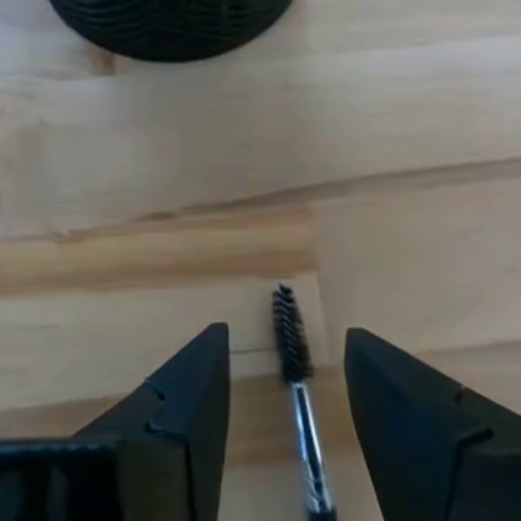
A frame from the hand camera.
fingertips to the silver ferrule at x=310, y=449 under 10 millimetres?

No.

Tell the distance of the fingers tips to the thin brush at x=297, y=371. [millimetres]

6 millimetres.

